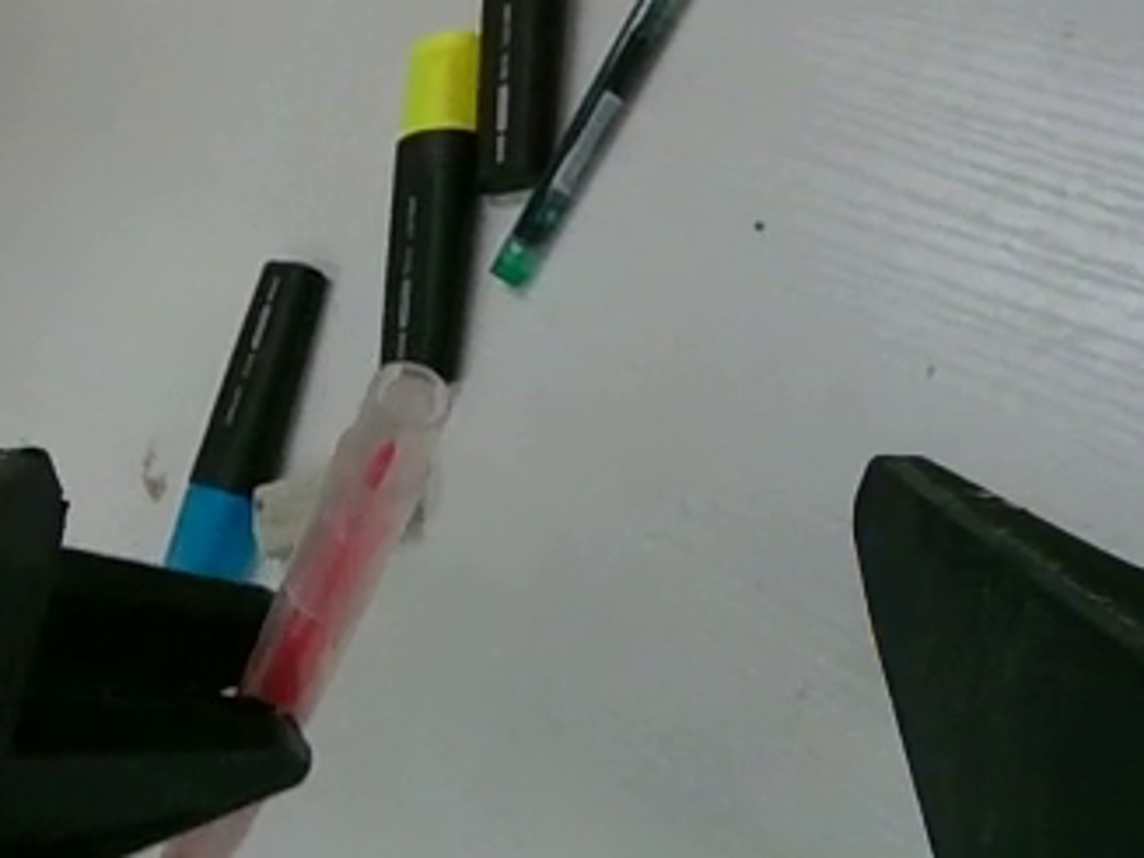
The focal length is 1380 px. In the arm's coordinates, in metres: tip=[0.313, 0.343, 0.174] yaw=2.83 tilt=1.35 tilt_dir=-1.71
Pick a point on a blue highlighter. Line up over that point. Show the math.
Blue highlighter: at (246, 414)
Where the gripper would land: (450, 485)
Gap right in the image ≈ -0.200 m
Gap up in the image ≈ 0.097 m
Image right, in the arm's axes = (cos(yaw), sin(yaw)) = (cos(2.83), sin(2.83)) = (-0.952, 0.307)
Image up, in the arm's axes = (-sin(yaw), cos(yaw)) = (-0.307, -0.952)
Move = gap right · image right + gap up · image up = -0.200 · (-0.952, 0.307) + 0.097 · (-0.307, -0.952) = (0.161, -0.154) m
Target = tip + move = (0.313, 0.343) + (0.161, -0.154) = (0.474, 0.189) m
Length of the move = √(0.161² + (-0.154)²) = 0.223 m
Already lined up (within 0.02 m)? 0.223 ≥ 0.02, so no
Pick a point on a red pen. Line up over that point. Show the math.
Red pen: at (330, 548)
Where the gripper would land: (450, 485)
Gap right in the image ≈ -0.019 m
Gap up in the image ≈ -0.004 m
Image right, in the arm's axes = (cos(yaw), sin(yaw)) = (cos(2.83), sin(2.83)) = (-0.952, 0.307)
Image up, in the arm's axes = (-sin(yaw), cos(yaw)) = (-0.307, -0.952)
Move = gap right · image right + gap up · image up = -0.019 · (-0.952, 0.307) + (-0.004) · (-0.307, -0.952) = (0.019, -0.002) m
Target = tip + move = (0.313, 0.343) + (0.019, -0.002) = (0.332, 0.341) m
Length of the move = √(0.019² + (-0.002)²) = 0.019 m
Already lined up (within 0.02 m)? 0.019 < 0.02, so yes
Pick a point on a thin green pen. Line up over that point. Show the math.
Thin green pen: at (634, 64)
Where the gripper would land: (450, 485)
Gap right in the image ≈ -0.066 m (measured parallel to the ground, though from here the point appears right of the landing spot)
Gap up in the image ≈ 0.169 m
Image right, in the arm's axes = (cos(yaw), sin(yaw)) = (cos(2.83), sin(2.83)) = (-0.952, 0.307)
Image up, in the arm's axes = (-sin(yaw), cos(yaw)) = (-0.307, -0.952)
Move = gap right · image right + gap up · image up = -0.066 · (-0.952, 0.307) + 0.169 · (-0.307, -0.952) = (0.011, -0.181) m
Target = tip + move = (0.313, 0.343) + (0.011, -0.181) = (0.324, 0.162) m
Length of the move = √(0.011² + (-0.181)²) = 0.181 m
Already lined up (within 0.02 m)? 0.181 ≥ 0.02, so no
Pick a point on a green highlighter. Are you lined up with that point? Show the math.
Green highlighter: at (530, 22)
Where the gripper would land: (450, 485)
Gap right in the image ≈ -0.092 m (measured parallel to the ground, though from here the point appears right of the landing spot)
Gap up in the image ≈ 0.189 m
Image right, in the arm's axes = (cos(yaw), sin(yaw)) = (cos(2.83), sin(2.83)) = (-0.952, 0.307)
Image up, in the arm's axes = (-sin(yaw), cos(yaw)) = (-0.307, -0.952)
Move = gap right · image right + gap up · image up = -0.092 · (-0.952, 0.307) + 0.189 · (-0.307, -0.952) = (0.030, -0.208) m
Target = tip + move = (0.313, 0.343) + (0.030, -0.208) = (0.343, 0.135) m
Length of the move = √(0.030² + (-0.208)²) = 0.210 m
Lined up (within 0.02 m)? 0.210 ≥ 0.02, so no
